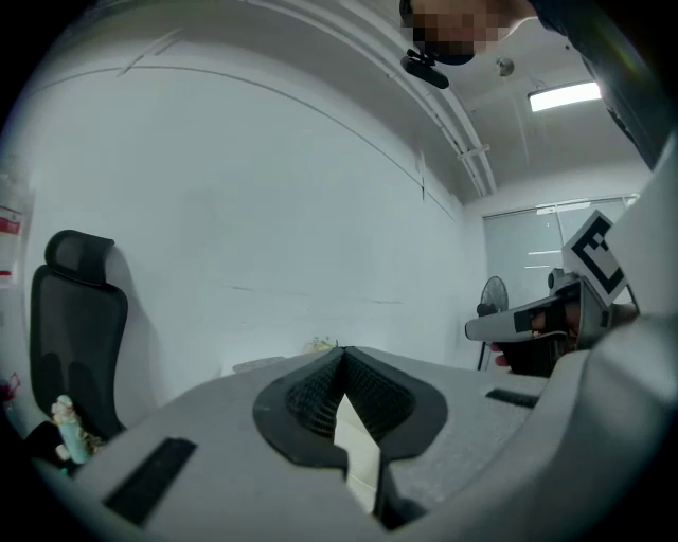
Q1. What is the Euclidean distance between the spot at pixel (x=323, y=235) and the spot at pixel (x=441, y=165) (inches)? Digits only.
A1. 89.7

Q2. Between the spot at pixel (x=334, y=303) and the spot at pixel (x=414, y=338), which is at greater depth?
A2. spot at pixel (x=414, y=338)

Q3. How much further from the lens than the spot at pixel (x=382, y=188) is the spot at pixel (x=409, y=220) (inches)? Digits only.
A3. 6.2

Q4. Give me the direct distance from the spot at pixel (x=382, y=188) to the spot at pixel (x=414, y=338). (in inches) Digits only.
A4. 46.2

